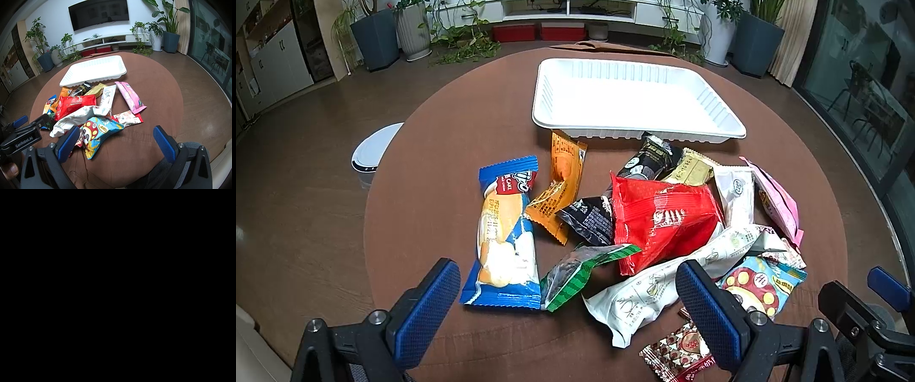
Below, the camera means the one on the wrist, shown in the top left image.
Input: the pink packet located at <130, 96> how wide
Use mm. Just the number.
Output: 36
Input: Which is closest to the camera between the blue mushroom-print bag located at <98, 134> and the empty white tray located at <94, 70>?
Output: blue mushroom-print bag
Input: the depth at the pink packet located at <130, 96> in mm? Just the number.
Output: 234
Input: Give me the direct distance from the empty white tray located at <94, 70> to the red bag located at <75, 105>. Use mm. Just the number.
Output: 269
